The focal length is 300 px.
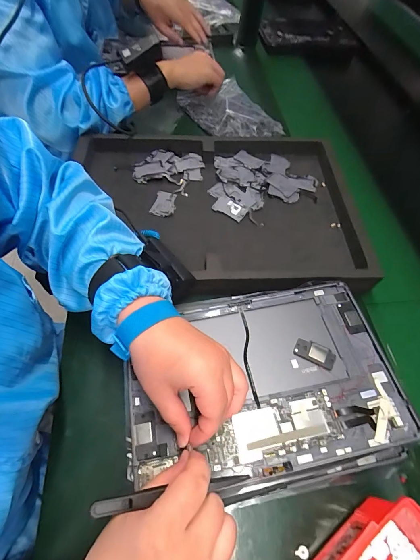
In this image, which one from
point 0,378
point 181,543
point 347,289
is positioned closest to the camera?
point 181,543

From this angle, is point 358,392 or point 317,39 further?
point 317,39

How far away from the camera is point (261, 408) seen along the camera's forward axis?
0.278 meters

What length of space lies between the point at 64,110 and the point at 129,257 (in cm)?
34.7

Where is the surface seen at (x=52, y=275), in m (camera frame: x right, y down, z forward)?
(-0.153, -0.004, 0.288)

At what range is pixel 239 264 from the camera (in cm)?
38.4

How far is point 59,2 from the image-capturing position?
1.605 ft

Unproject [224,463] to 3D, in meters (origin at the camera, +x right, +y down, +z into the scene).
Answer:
(0.013, 0.157, 0.255)

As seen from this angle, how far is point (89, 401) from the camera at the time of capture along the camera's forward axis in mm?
337

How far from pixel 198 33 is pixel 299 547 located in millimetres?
823

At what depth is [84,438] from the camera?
0.309 m

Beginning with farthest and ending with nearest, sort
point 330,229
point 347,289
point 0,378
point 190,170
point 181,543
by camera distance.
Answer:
1. point 190,170
2. point 330,229
3. point 347,289
4. point 0,378
5. point 181,543

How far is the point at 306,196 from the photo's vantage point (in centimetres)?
47.8

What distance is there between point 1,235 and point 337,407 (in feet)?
1.116

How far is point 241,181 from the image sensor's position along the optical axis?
0.479 meters

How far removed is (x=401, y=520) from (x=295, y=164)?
0.495 metres

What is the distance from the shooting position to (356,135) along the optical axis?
108.8 cm

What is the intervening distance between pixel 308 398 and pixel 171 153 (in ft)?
1.408

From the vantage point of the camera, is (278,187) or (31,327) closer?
(31,327)

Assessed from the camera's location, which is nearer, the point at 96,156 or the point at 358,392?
the point at 358,392

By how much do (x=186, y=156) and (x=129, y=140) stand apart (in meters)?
0.096

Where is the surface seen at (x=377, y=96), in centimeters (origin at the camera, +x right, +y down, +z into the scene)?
(54.2, -59.5, 96.1)

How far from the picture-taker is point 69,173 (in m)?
0.308
